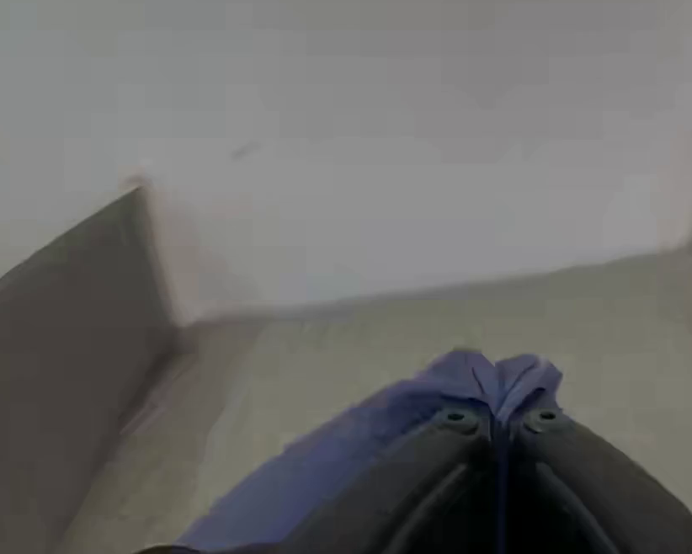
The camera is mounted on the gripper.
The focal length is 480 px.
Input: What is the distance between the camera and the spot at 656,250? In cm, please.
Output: 110.1
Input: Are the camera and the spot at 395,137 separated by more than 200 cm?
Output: No
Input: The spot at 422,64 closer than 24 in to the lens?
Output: No
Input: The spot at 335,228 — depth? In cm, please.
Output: 114.1
